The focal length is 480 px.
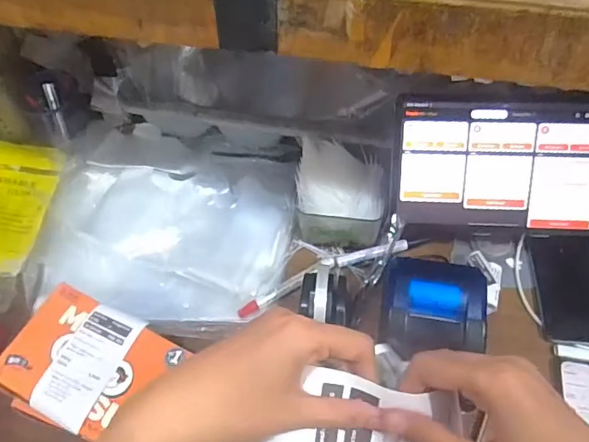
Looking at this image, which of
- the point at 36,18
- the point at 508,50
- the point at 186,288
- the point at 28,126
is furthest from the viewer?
the point at 28,126

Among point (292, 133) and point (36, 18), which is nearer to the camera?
point (36, 18)

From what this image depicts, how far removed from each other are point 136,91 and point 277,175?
0.23 m

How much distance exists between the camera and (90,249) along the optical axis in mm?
631

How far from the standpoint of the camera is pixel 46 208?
68.5 cm

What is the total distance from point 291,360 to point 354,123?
0.44 metres

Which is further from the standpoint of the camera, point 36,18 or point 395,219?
point 395,219

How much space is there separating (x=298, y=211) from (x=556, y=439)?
43.4cm

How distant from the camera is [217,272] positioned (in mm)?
604

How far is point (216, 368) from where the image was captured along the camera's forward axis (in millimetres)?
243

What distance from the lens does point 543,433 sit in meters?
0.22

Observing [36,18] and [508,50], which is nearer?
[508,50]

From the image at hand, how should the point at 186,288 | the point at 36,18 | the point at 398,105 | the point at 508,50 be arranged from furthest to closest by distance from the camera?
the point at 186,288 → the point at 398,105 → the point at 36,18 → the point at 508,50

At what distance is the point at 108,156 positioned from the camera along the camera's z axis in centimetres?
69.7

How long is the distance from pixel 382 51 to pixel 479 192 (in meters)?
0.30

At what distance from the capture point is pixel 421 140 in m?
0.58

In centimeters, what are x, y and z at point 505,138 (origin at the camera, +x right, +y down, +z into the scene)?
(25.1, -9.8, 57.0)

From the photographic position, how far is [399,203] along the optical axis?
0.60 metres

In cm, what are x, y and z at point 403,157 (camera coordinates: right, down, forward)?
(13.3, -7.8, 58.7)

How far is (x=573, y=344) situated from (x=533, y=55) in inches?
15.87

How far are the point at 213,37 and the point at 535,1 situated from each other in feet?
0.73

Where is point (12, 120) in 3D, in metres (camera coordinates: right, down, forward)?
(-0.425, -0.151, 0.726)

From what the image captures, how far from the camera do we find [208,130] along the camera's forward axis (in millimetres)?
747
